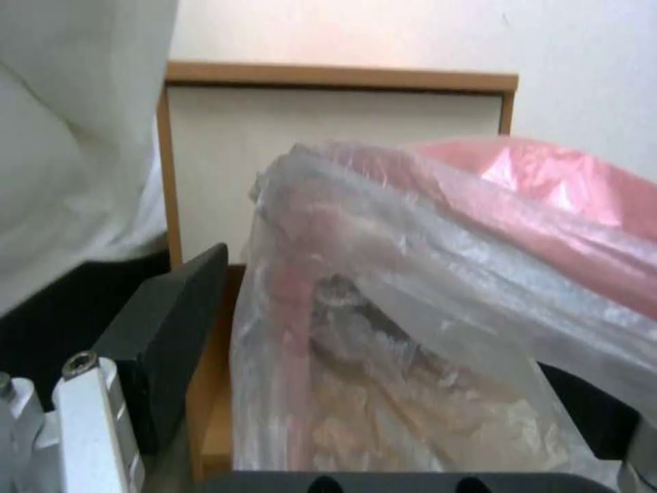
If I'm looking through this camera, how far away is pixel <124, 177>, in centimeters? Pixel <124, 177> sits about 25.2 centimeters away.
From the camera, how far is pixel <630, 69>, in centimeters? 70.8 centimeters or so.
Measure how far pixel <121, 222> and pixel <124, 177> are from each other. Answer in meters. Roughly 0.029 meters.
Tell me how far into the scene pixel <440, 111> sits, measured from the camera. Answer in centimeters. Close to 36.7 centimeters.
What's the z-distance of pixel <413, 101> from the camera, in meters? 0.362 meters from the camera.
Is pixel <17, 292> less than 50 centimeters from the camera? Yes
